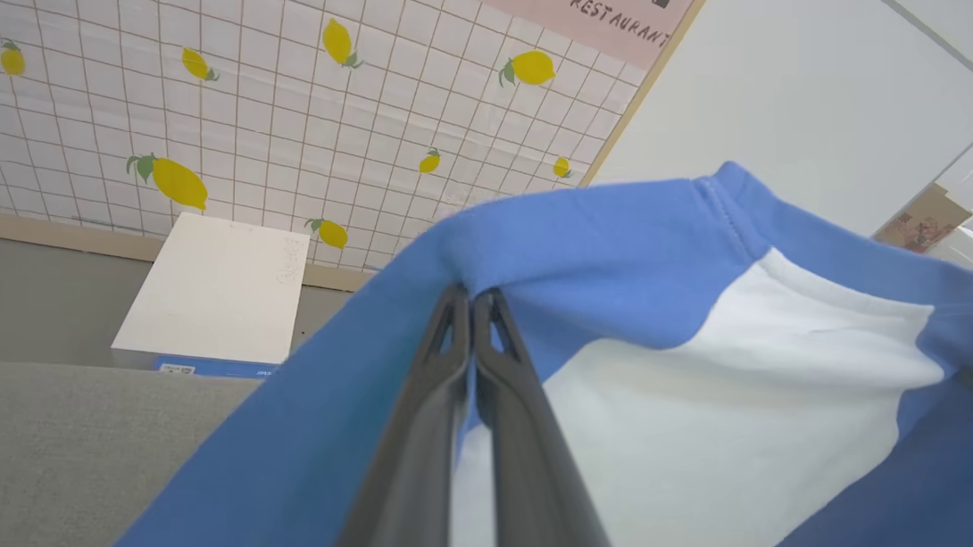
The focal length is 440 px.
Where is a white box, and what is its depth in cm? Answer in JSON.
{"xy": [214, 287], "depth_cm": 65.7}
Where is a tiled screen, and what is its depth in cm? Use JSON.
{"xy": [151, 78], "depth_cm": 58.6}
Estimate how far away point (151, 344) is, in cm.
56.4
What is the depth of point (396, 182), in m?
0.75
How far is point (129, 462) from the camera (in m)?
0.29
